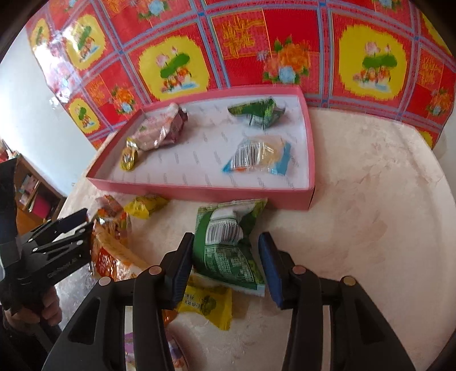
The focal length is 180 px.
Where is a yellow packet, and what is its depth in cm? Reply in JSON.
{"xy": [141, 206], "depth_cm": 13.9}
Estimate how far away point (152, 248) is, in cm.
14.2
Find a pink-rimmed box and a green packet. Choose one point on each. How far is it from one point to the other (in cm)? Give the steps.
Pink-rimmed box: pixel (184, 170), depth ≈ 18.5 cm
Green packet: pixel (222, 247), depth ≈ 9.2 cm
Offset across the image ≈ 6.9 cm
Depth offset = 18.5 - 9.2 = 9.3 cm
Total distance = sqrt(offset across the image^2 + depth offset^2) = sqrt(6.9^2 + 9.3^2) = 11.6 cm
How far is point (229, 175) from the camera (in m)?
0.165
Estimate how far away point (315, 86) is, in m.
0.186
